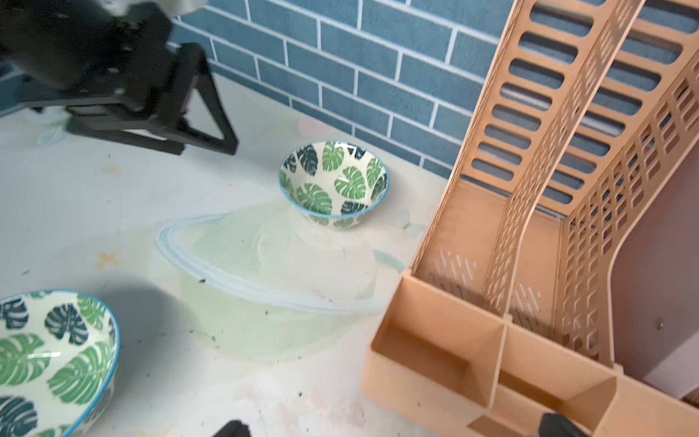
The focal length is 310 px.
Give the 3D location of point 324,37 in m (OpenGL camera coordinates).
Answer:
(-0.031, 0.237, -0.477)

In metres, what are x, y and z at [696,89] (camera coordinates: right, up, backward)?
(0.297, 0.104, -0.244)

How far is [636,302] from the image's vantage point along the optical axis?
0.233m

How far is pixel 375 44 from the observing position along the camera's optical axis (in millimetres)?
441

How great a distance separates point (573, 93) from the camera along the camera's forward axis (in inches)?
12.02

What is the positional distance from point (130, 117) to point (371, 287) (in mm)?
238

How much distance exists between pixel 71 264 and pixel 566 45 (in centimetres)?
54.2

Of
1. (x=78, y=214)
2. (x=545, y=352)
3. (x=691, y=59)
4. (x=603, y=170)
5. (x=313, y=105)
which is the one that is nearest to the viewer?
(x=545, y=352)

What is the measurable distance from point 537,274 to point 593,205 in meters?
0.101

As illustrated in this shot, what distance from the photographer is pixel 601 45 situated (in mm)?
273

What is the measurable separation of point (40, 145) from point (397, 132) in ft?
1.538

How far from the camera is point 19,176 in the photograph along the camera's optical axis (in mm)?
415

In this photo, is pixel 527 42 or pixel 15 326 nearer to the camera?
pixel 15 326

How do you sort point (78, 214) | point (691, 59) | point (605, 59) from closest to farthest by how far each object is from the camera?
point (605, 59) < point (691, 59) < point (78, 214)

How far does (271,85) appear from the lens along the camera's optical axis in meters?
0.578

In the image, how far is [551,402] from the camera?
239 millimetres

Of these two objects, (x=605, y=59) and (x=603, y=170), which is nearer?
(x=605, y=59)

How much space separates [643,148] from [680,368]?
0.211 metres

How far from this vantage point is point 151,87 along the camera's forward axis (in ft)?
0.741

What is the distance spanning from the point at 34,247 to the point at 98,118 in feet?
0.668

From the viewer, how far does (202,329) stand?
298mm

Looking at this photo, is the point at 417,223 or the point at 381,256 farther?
the point at 417,223

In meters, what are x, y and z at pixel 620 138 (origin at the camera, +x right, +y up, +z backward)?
(0.308, 0.085, -0.329)
